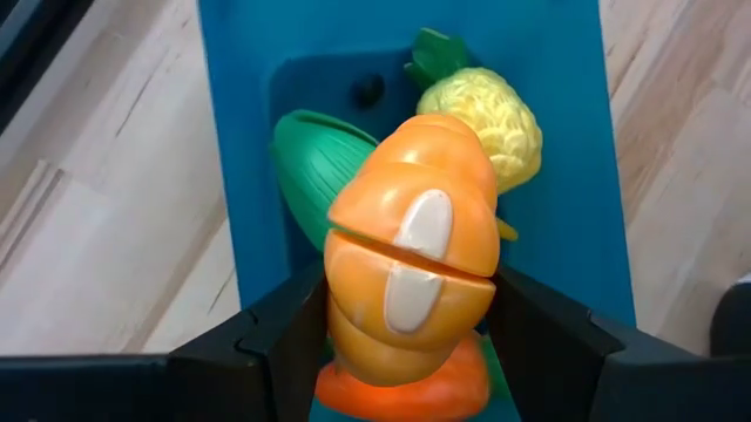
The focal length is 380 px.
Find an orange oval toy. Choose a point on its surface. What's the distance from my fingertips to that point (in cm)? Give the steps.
Where the fingertips would meet: at (413, 280), depth ≈ 11.0 cm
Orange oval toy: at (413, 245), depth ≈ 8.0 cm
Ahead = object depth - fingertip depth = 8.0 - 11.0 = -3.0 cm
Right of the fingertips ≈ -0.3 cm
Down from the fingertips ≈ -1.3 cm
Straight-line distance = √(ahead² + right² + down²) = √((-3.0)² + (-0.3)² + (-1.3)²) = 3.3 cm
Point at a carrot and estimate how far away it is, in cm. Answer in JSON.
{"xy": [447, 397], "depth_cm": 13.9}
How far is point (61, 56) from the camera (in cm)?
16.1
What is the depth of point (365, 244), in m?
0.085
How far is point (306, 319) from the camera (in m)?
0.080
